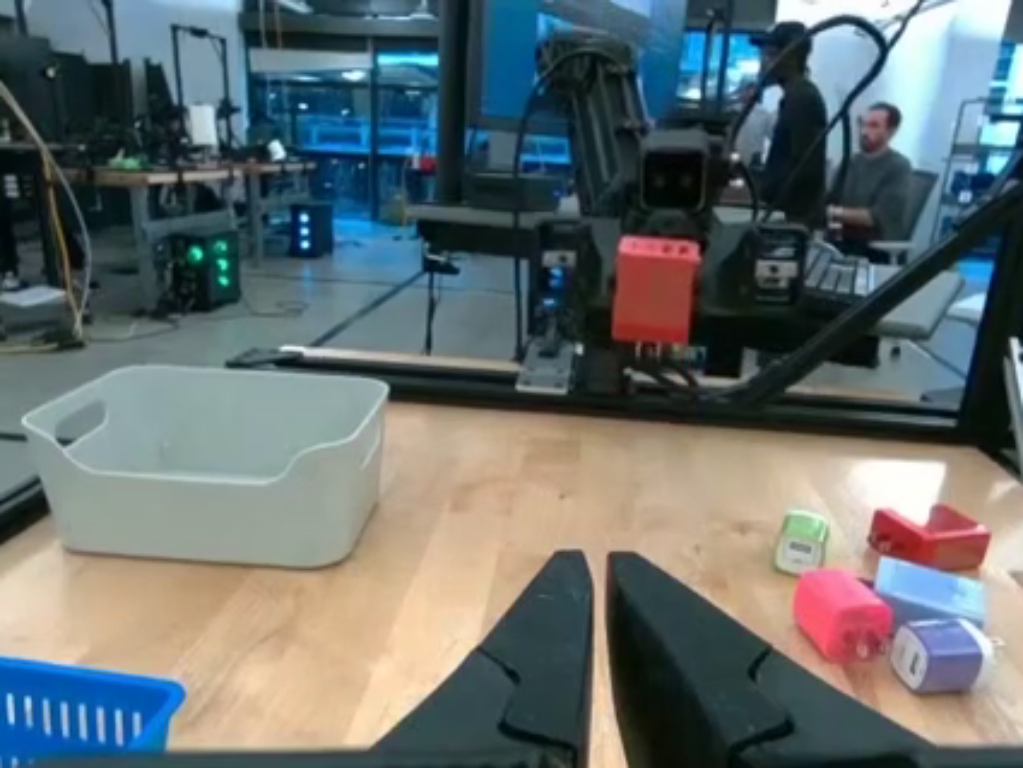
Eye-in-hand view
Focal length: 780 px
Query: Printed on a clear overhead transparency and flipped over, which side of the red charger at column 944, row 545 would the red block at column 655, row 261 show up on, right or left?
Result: right
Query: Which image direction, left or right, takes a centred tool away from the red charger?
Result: left
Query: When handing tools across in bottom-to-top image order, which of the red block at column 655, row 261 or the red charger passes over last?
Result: the red block
